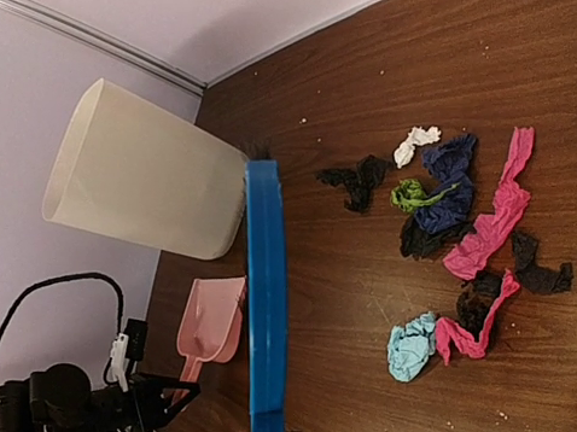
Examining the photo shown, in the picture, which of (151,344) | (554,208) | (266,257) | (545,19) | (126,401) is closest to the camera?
(266,257)

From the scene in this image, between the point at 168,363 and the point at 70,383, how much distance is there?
29.4 centimetres

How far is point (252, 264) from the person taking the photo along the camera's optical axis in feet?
0.28

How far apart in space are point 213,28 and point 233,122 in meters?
0.19

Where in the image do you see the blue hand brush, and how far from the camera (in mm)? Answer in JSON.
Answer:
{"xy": [266, 284], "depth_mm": 83}

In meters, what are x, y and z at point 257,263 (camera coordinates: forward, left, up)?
(0.085, 0.006, -0.010)

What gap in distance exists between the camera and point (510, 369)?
0.28 metres

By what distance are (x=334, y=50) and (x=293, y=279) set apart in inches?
13.45

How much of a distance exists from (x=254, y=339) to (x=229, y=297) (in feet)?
1.62

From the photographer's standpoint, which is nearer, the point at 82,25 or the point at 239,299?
the point at 239,299

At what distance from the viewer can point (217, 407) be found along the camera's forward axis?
1.718ft

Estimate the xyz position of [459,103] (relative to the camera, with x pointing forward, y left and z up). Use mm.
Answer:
(394, -179, 118)

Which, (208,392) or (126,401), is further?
(208,392)

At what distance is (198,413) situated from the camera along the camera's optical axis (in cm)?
55.1

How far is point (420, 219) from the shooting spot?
36.7 cm

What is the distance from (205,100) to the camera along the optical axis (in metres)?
0.86

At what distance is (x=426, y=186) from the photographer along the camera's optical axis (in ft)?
1.30

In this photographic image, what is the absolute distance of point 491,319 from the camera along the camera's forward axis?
293mm
